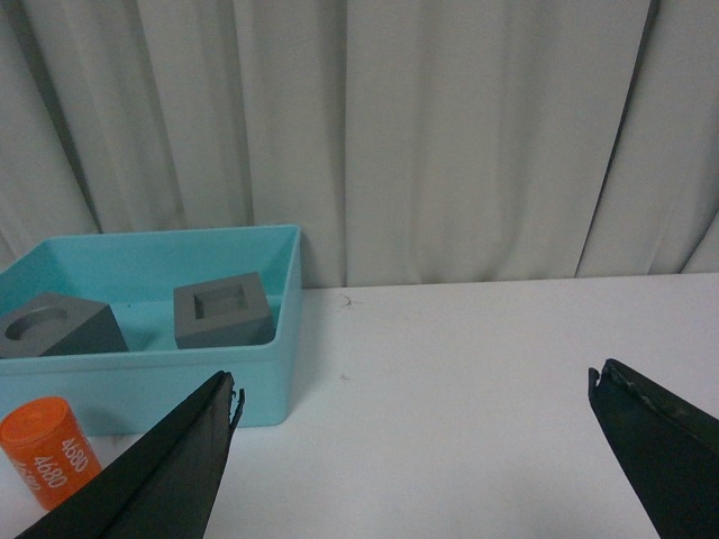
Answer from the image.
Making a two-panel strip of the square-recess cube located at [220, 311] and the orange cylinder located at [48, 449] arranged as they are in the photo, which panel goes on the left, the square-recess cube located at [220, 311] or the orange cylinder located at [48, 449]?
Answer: the orange cylinder
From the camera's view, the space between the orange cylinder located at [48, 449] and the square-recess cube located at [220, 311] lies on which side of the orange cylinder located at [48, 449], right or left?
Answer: right
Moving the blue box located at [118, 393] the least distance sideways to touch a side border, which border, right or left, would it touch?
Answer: left
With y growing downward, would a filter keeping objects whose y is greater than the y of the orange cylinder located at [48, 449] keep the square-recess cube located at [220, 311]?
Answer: no
